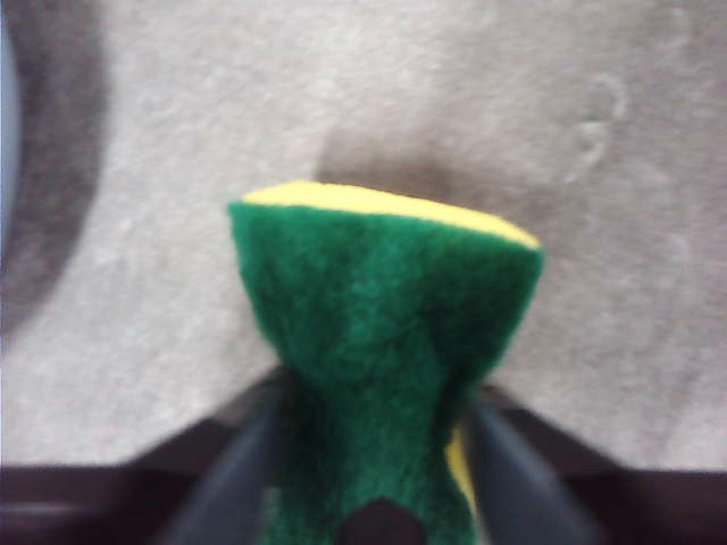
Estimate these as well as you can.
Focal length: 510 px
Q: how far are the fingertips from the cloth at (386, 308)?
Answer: ~2.7 cm
